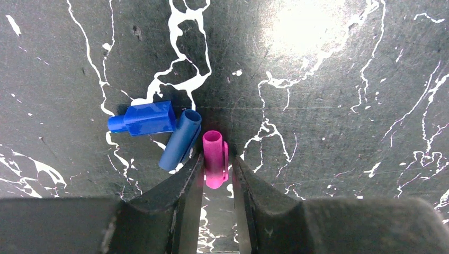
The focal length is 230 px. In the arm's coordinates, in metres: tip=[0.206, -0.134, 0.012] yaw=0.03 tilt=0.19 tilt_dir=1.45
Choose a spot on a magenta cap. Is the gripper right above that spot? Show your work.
Magenta cap: pixel (215, 145)
Spot straight below the gripper: (217, 158)
Offset right in the image ≈ 0.000 m
Offset up in the image ≈ 0.020 m
Image right, in the arm's axes = (cos(yaw), sin(yaw)) = (cos(0.03), sin(0.03)) = (1.000, 0.030)
Image up, in the arm's axes = (-sin(yaw), cos(yaw)) = (-0.030, 1.000)
Move = offset right × image right + offset up × image up = 0.000 × (1.000, 0.030) + 0.020 × (-0.030, 1.000) = (-0.001, 0.020) m
Goal = tip + move = (0.206, -0.134) + (-0.001, 0.020) = (0.205, -0.114) m
Distance to move = √((-0.001)² + 0.020²) = 0.02002 m
Lined up (within 0.02 m)? 0.02002 ≥ 0.02, so no
